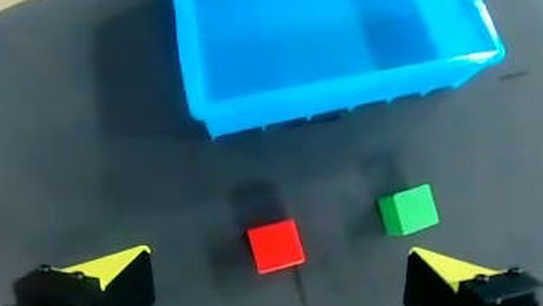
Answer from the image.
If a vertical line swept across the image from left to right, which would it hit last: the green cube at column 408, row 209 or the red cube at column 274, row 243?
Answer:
the green cube
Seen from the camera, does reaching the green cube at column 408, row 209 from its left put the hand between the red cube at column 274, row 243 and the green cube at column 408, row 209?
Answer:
yes
